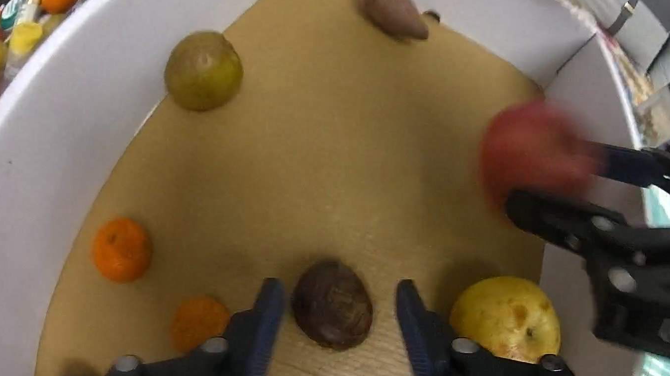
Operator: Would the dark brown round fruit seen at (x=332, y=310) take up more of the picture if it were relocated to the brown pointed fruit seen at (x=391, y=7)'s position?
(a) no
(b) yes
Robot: (a) no
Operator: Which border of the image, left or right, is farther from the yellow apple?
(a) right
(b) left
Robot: (b) left
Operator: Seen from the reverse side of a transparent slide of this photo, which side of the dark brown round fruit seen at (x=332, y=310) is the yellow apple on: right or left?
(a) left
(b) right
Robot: (a) left
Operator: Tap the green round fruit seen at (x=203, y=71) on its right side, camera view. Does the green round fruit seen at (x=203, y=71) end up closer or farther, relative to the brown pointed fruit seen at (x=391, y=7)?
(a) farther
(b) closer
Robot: (a) farther
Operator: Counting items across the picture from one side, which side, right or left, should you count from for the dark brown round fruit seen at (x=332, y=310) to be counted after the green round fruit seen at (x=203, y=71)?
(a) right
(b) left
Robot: (b) left
